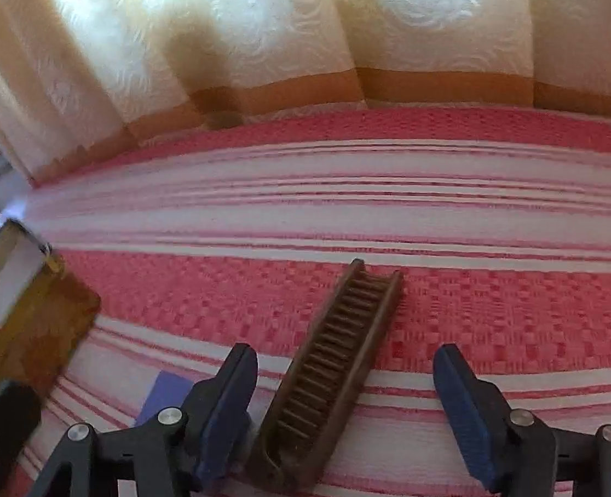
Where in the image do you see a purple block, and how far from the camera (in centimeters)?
[165, 392], 11.8 centimeters

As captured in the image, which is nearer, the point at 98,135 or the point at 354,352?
the point at 354,352

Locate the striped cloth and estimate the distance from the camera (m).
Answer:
(504,323), 0.120 m

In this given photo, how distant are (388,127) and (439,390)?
20.5 cm

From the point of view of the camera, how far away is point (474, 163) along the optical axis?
194 mm

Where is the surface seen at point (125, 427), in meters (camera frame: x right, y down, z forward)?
(-0.091, 0.084, 0.130)

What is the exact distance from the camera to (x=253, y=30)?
0.23 m

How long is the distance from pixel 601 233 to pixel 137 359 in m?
0.26

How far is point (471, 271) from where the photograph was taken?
0.14 m

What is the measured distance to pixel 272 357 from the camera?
0.14m

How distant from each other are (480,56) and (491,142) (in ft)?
0.25

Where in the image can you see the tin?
(39, 329)

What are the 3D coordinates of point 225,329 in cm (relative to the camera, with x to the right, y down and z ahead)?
(-3.9, 3.8, 15.6)

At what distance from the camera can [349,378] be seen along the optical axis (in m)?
0.11

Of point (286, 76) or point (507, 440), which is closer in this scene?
point (507, 440)

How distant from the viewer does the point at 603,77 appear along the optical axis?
6.90 inches

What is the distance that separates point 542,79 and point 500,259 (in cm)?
19.7

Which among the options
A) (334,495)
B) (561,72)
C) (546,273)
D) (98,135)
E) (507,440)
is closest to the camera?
(507,440)

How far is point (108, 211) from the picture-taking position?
0.914 feet

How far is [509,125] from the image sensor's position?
21.6 centimetres
